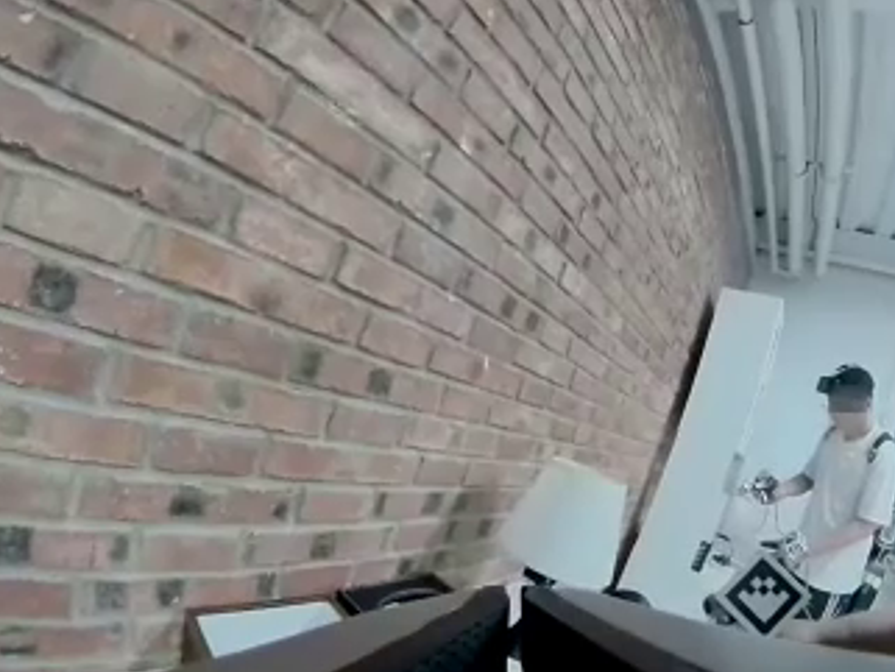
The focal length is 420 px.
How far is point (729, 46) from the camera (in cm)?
127.6
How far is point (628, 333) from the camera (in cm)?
116.4
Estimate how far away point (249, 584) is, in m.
0.444
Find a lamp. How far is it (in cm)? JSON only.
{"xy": [567, 520], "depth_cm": 66.0}
